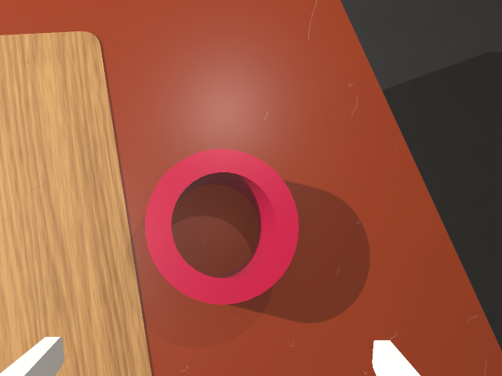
Question: Along the hand's up/down axis, how far is pixel (271, 146) from the gripper's pointing line? (Unit: m) Answer in JSON. Count up as positive.
Answer: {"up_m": 0.036}

Question: Pixel (342, 159) — left of the gripper or not? Answer in JSON.
Answer: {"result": false}

Question: Figure out the distance from the fingertips to the roll of tape at pixel (265, 205). (Unit: m) Answer in JSON.
Answer: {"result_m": 0.202}

Question: Along the approach direction, how far must the gripper still advance to reach pixel (271, 146)? (Unit: m) Answer in JSON.
Answer: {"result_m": 0.255}

Question: Determine the axial distance between the fingertips and pixel (346, 193). (Unit: m) Answer in JSON.
Answer: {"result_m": 0.257}

Question: Given the gripper's current pointing direction, how far ahead of the fingertips is pixel (342, 159)? (Unit: m) Answer in JSON.
Answer: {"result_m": 0.268}

